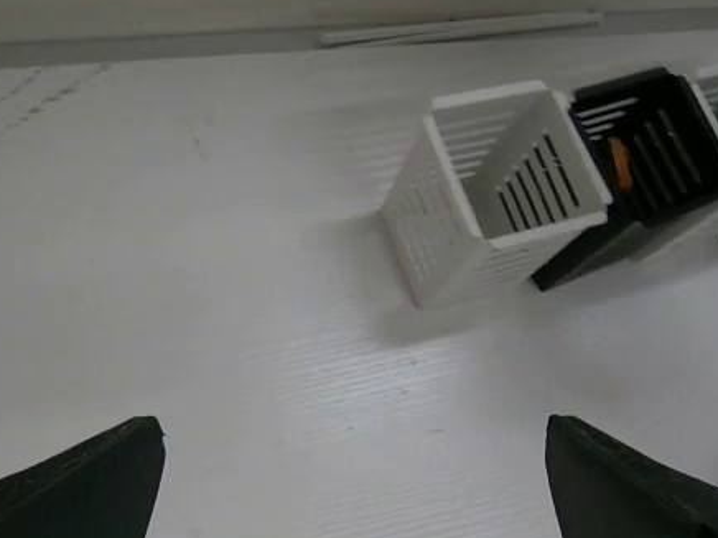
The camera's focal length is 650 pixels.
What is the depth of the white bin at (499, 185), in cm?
38.6
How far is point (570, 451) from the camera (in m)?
0.134
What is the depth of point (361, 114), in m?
0.438
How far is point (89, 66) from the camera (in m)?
0.402
